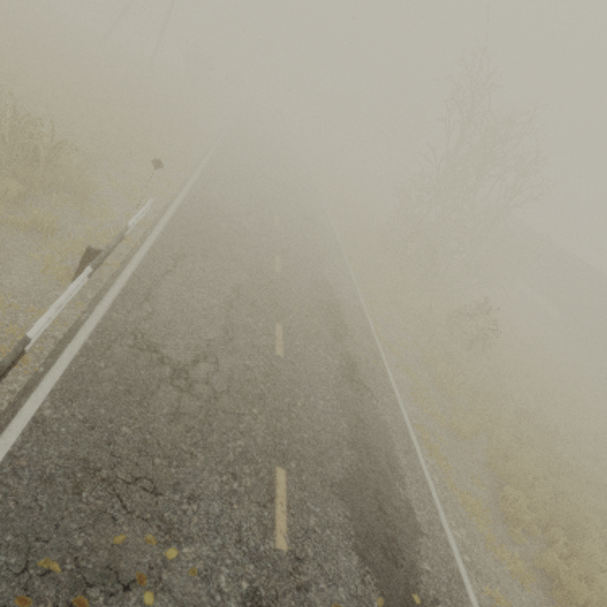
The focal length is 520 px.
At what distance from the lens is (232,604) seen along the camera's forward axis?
5538mm

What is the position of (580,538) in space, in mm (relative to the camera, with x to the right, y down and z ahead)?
(6854, 5856, 12878)

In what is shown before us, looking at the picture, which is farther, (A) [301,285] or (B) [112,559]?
(A) [301,285]

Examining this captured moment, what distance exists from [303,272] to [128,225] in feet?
24.2

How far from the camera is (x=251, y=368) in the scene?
33.2ft

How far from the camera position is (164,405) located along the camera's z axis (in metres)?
7.78

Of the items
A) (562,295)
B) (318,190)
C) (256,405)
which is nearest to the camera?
(256,405)

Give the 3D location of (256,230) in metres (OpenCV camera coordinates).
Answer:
(-1.69, -2.53, 18.38)

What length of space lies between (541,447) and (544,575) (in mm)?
6919

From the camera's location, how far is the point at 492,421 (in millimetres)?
15795

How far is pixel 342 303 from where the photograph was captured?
17.0m

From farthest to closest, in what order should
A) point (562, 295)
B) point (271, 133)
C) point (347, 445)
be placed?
point (271, 133)
point (562, 295)
point (347, 445)

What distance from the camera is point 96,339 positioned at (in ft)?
27.4

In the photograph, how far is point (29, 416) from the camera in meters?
6.30

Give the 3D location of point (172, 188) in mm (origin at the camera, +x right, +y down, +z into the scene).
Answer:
(-4472, -3858, 17596)

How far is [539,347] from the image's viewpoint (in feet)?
98.0

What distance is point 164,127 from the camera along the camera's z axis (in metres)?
24.3

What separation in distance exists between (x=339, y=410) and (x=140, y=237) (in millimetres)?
6650

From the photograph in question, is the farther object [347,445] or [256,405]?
[347,445]

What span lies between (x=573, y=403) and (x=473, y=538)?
15.6 meters
